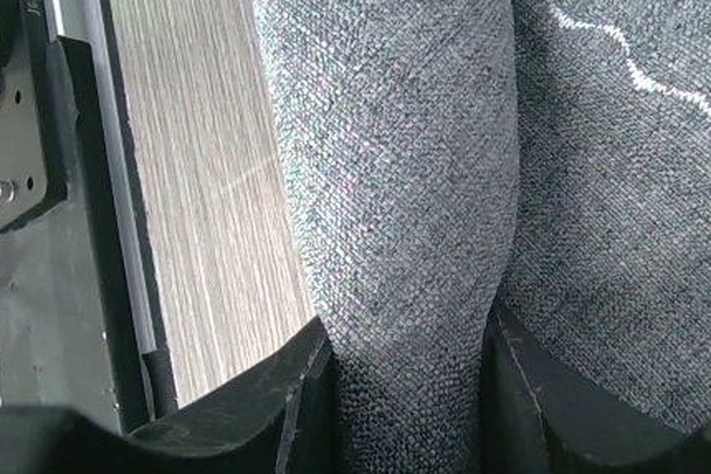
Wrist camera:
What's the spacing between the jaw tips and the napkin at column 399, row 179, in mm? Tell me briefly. The distance separating the napkin at column 399, row 179 from the fingertips is 44 mm.
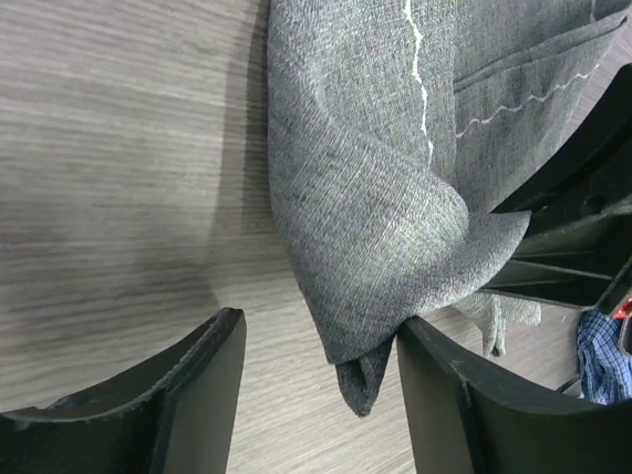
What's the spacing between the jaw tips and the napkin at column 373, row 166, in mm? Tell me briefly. The distance separating the napkin at column 373, row 166 from the fingertips is 55 mm.
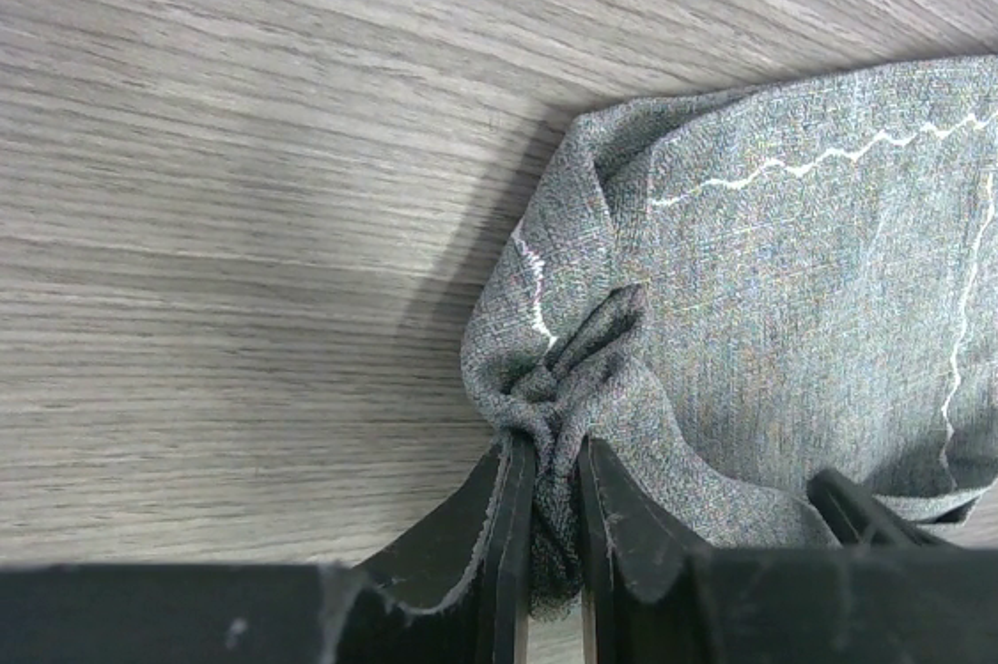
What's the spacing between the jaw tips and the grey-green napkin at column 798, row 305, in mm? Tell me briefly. The distance separating the grey-green napkin at column 798, row 305 from the fingertips is 101 mm.
